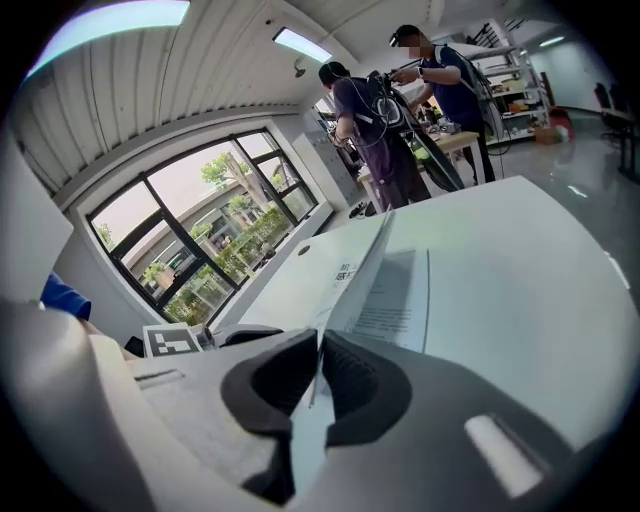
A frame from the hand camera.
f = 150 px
Tell me the distance from the viewpoint to the point at <267, 254>. (in m) Reply in plain English.
Roughly 2.30 m from the viewpoint.

Tell me the distance from the viewpoint to the printed page at <399, 299>. (in m) Reply in plain English.
The printed page at <399, 299> sits about 0.19 m away.

How far does the point at <357, 203> lie from the point of view of this shot? (in m) Reply in plain English.
It's 3.11 m away.

Estimate depth: the point at <307, 189>. (in m) Reply in plain English.
It's roughly 3.34 m from the lens.

The point at <428, 310> vs the point at <274, 224>: is the first one nearer the camera? (yes/no)
yes

